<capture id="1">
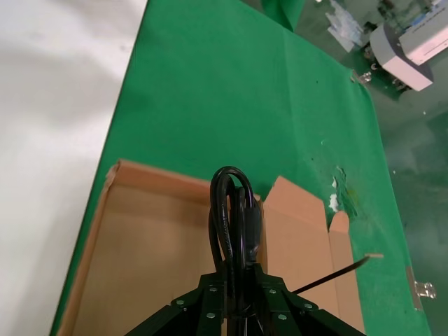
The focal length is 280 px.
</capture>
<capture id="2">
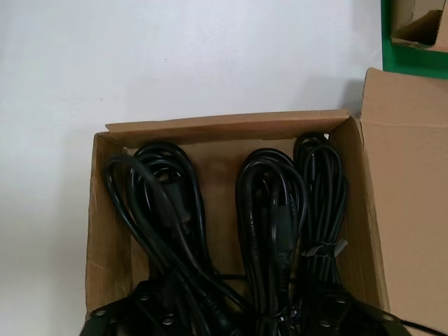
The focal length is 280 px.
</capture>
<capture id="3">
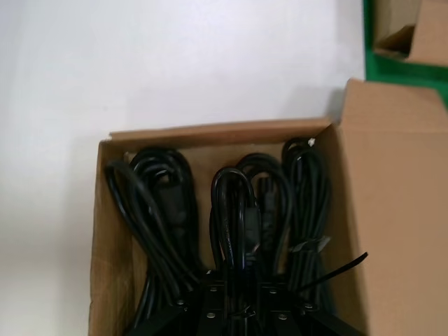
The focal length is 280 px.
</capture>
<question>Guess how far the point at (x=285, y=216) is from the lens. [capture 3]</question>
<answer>22.6 cm</answer>
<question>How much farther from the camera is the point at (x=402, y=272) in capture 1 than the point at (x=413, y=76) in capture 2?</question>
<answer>26.4 cm</answer>
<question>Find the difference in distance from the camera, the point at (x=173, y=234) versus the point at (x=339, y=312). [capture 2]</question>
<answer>8.1 cm</answer>
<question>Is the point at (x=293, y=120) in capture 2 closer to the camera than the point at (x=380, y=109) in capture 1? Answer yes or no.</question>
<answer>Yes</answer>
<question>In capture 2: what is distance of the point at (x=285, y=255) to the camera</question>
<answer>18.5 cm</answer>
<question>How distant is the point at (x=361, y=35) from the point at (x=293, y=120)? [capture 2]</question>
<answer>15.0 cm</answer>
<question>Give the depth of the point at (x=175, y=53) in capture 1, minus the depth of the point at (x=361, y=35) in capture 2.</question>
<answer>16.9 cm</answer>
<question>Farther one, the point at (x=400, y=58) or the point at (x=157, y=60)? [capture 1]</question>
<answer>The point at (x=400, y=58)</answer>
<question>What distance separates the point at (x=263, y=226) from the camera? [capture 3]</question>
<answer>22.6 cm</answer>
